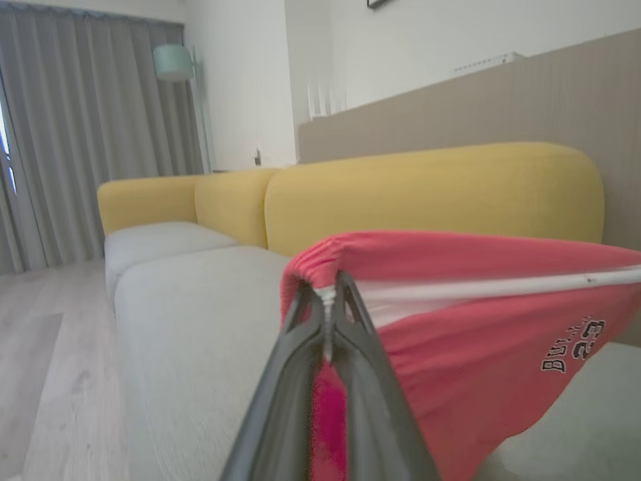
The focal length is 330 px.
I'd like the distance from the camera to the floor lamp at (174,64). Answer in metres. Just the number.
2.54
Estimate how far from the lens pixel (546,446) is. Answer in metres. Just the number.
0.29
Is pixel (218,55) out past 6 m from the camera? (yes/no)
no
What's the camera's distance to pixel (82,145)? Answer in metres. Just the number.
2.72
